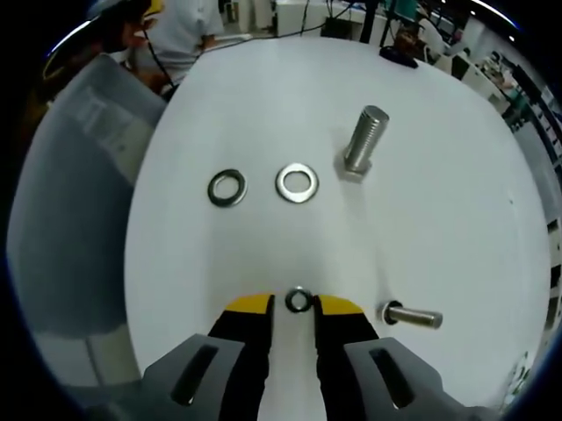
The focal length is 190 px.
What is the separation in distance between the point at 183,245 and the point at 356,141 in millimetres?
155

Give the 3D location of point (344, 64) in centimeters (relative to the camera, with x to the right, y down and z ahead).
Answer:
(10.0, -26.1, 23.3)

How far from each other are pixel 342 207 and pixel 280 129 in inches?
3.88

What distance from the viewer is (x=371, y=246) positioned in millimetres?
132

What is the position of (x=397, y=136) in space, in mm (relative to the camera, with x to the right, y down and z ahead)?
(125, -89, 172)

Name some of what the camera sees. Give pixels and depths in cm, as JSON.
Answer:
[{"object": "small bolt", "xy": [412, 315], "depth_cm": 7.9}, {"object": "small washer", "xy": [298, 300], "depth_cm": 12.0}]

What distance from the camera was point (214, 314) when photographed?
0.117 meters

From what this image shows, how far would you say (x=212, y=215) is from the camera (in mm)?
143

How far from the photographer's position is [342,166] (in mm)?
156

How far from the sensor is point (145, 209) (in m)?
0.147

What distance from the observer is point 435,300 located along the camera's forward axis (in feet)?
0.368

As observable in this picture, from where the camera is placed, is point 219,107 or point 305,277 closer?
point 305,277

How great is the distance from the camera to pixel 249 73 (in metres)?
0.221

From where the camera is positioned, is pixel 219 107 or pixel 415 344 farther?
pixel 219 107

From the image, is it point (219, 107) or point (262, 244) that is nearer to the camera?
point (262, 244)

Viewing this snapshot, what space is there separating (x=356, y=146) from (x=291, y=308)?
4.84 inches

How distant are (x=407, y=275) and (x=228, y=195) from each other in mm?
162

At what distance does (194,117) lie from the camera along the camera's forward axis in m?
0.188
